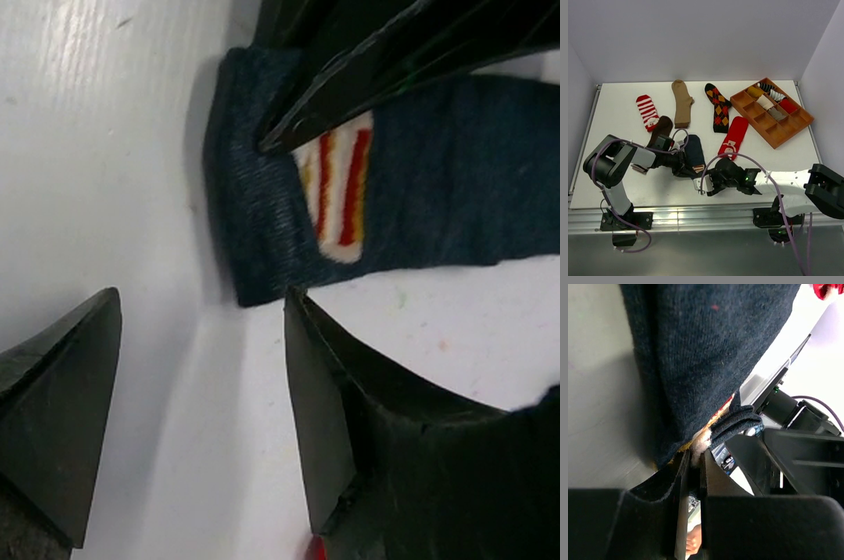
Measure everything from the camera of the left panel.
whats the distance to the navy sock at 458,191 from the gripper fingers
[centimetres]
Distance is 12.1 cm.
